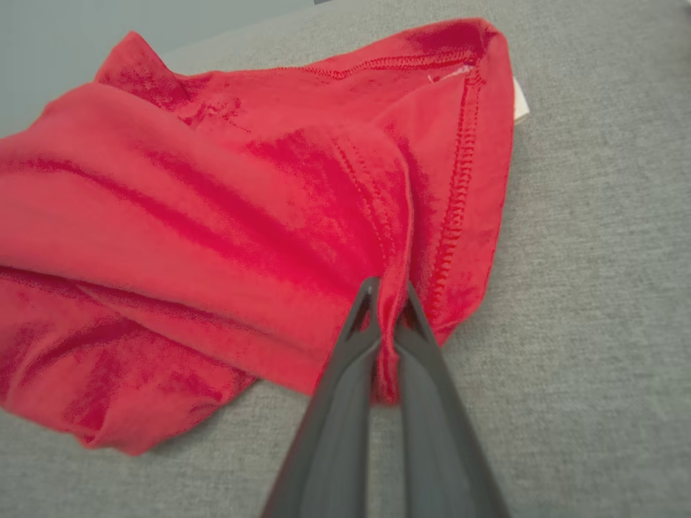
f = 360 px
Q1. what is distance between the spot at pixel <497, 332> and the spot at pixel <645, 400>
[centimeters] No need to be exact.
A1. 4 cm.

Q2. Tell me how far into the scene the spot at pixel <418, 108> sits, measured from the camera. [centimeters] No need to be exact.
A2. 14 cm.

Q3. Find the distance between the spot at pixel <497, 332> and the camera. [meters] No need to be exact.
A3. 0.10 m.

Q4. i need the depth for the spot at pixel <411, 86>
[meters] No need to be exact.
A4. 0.16 m.

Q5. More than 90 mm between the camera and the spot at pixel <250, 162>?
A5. Yes.

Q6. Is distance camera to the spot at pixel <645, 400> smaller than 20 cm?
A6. Yes.

